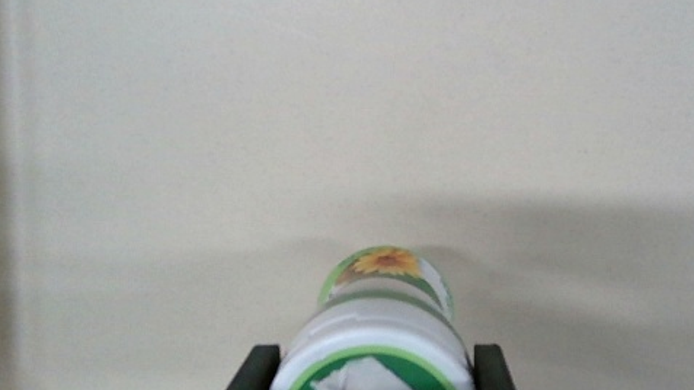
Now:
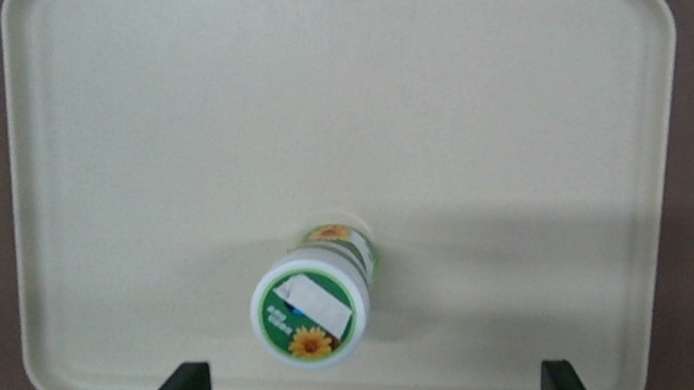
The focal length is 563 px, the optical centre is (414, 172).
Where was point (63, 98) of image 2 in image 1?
[46, 43]
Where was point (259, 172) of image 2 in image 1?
[298, 152]
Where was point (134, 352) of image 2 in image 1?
[128, 378]
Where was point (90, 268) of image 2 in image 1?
[75, 267]
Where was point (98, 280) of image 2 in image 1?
[84, 283]
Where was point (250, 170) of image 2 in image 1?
[287, 150]
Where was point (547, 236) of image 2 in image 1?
[681, 255]
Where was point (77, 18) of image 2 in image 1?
out of view
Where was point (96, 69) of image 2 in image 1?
[90, 6]
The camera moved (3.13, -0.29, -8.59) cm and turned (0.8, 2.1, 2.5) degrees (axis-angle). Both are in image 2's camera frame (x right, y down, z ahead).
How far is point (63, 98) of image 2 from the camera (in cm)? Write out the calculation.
Same point in image 1: (46, 43)
Lens distortion: small
Without the rotation = (46, 43) rotated by (-0.8, -2.1, -2.5) degrees = (12, 65)
Shift in x = 12 - 63 = -51 px
Pixels from centre = 12 - 414 = -402 px
Depth = (focal length * move right - pixels from centre * move ahead) / shift = (563 * 3.13 - (-402) * (-8.59)) / (-51) = (1762.19 - 3453.18) / (-51) = -1690.99 / (-51) = 33.2 cm
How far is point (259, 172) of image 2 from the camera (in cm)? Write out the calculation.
Same point in image 1: (298, 152)
Lens distortion: small
Without the rotation = (298, 152) rotated by (-0.8, -2.1, -2.5) degrees = (276, 165)
Shift in x = 276 - 259 = 17 px
Pixels from centre = 276 - 414 = -138 px
Depth = (focal length * move right - pixels from centre * move ahead) / shift = (563 * 3.13 - (-138) * (-8.59)) / 17 = (1762.19 - 1185.42) / 17 = 576.77 / 17 = 33.9 cm
